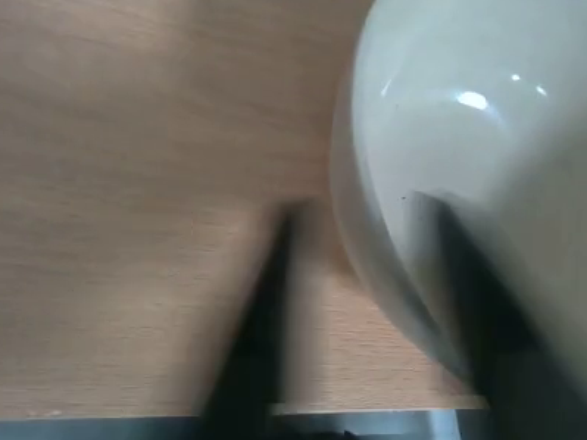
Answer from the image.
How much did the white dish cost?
Can't tell from the photo
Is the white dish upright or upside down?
Upright
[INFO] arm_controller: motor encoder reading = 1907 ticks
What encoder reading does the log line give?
1907 ticks
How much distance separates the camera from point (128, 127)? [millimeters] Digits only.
163
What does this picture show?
A glossy white bowl sits on a wooden surface, with two blurry dark gripper fingers in the foreground.
